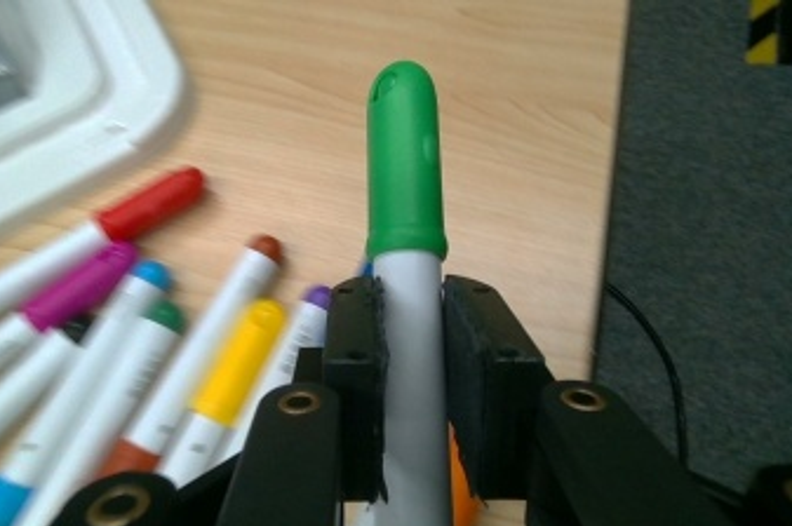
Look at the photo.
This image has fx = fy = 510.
I'm curious how wide the green-capped marker at 407,165 is. (in cm) The real width of the green-capped marker at 407,165 is roughly 1.7 cm.
